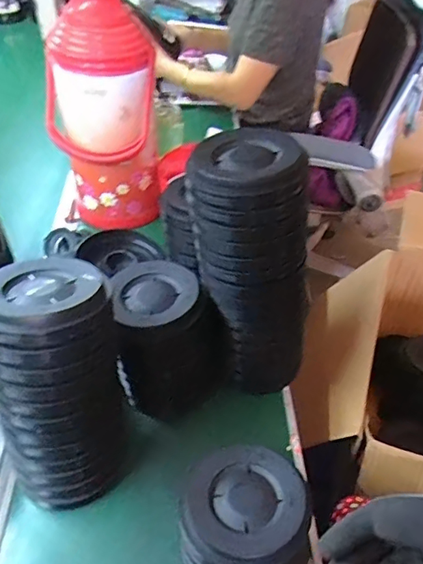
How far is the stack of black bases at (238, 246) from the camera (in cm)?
58.5
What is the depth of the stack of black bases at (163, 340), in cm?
61.8
